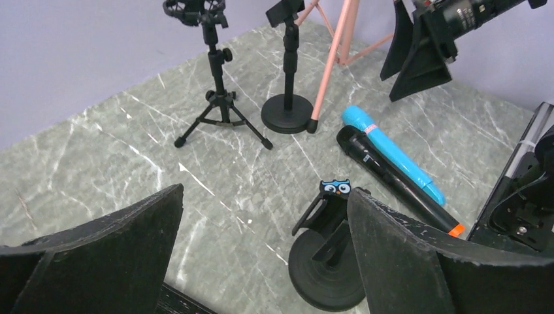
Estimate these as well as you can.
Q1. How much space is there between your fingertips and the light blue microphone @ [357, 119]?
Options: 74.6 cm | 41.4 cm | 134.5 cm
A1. 41.4 cm

